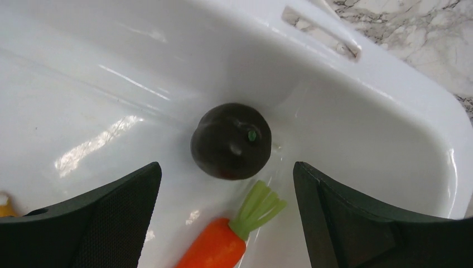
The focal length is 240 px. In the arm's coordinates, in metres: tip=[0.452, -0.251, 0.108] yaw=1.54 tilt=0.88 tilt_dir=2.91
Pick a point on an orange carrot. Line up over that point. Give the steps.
Orange carrot: pixel (216, 251)
Spot straight below the gripper: (218, 161)
Error right in the image ≈ 0.001 m
Error up in the image ≈ -0.079 m
Image right, in the arm's axes = (cos(yaw), sin(yaw)) = (cos(1.54), sin(1.54)) = (0.031, 1.000)
Image up, in the arm's axes = (-sin(yaw), cos(yaw)) = (-1.000, 0.031)
Move = error right * image right + error up * image up = 0.001 * (0.031, 1.000) + (-0.079) * (-1.000, 0.031) = (0.079, -0.001) m
Target = tip + move = (0.452, -0.251) + (0.079, -0.001) = (0.531, -0.252) m
Length of the move = sqrt(0.079^2 + (-0.001)^2) = 0.079 m
Lined up before the move (within 0.02 m)? 0.079 >= 0.02, so no
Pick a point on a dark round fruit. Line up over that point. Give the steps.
Dark round fruit: pixel (230, 142)
Spot straight below the gripper: (218, 161)
Error right in the image ≈ 0.009 m
Error up in the image ≈ 0.014 m
Image right, in the arm's axes = (cos(yaw), sin(yaw)) = (cos(1.54), sin(1.54)) = (0.031, 1.000)
Image up, in the arm's axes = (-sin(yaw), cos(yaw)) = (-1.000, 0.031)
Move = error right * image right + error up * image up = 0.009 * (0.031, 1.000) + 0.014 * (-1.000, 0.031) = (-0.014, 0.009) m
Target = tip + move = (0.452, -0.251) + (-0.014, 0.009) = (0.438, -0.242) m
Length of the move = sqrt((-0.014)^2 + 0.009^2) = 0.017 m
Lined up before the move (within 0.02 m)? 0.017 < 0.02, so yes
